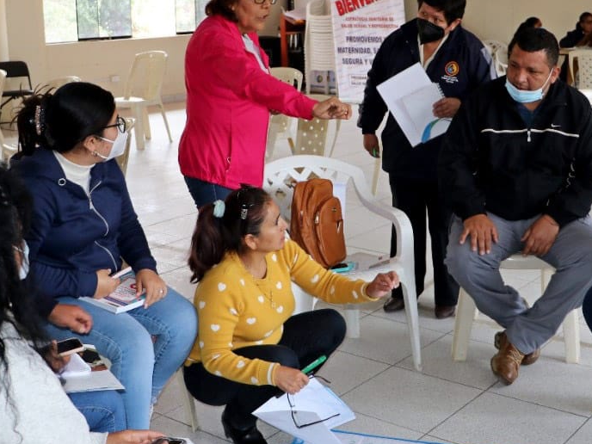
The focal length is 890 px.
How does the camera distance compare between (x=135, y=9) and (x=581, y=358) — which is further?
(x=135, y=9)

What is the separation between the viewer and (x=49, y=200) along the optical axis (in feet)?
8.03

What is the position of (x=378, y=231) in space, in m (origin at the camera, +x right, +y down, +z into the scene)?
(0.49, 0.05, 5.26)

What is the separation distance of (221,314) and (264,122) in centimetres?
99

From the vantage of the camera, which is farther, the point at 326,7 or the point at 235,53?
the point at 326,7

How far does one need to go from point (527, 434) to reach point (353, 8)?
359 inches

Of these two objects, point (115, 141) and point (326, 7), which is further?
point (326, 7)

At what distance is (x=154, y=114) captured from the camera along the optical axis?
10607 millimetres

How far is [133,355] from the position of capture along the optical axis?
92.0 inches

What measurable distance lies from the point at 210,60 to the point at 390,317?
1360 millimetres

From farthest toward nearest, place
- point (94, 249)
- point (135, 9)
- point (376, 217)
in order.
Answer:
1. point (135, 9)
2. point (376, 217)
3. point (94, 249)

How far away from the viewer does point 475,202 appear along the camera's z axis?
10.2 ft

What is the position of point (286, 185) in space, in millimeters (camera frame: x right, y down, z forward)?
(-38, -142, 3459)

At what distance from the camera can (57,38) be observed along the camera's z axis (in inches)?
408

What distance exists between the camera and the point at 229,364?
241 cm

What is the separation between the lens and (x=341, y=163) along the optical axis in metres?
3.48

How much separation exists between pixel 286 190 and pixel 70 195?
3.68ft

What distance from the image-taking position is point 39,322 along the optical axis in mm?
1482

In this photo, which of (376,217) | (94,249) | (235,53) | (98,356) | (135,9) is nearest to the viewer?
(98,356)

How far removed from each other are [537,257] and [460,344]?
1.46 feet

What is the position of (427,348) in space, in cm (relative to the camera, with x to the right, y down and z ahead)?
(51, 49, 341)

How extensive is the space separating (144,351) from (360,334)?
1.39 metres

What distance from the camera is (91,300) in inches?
98.3
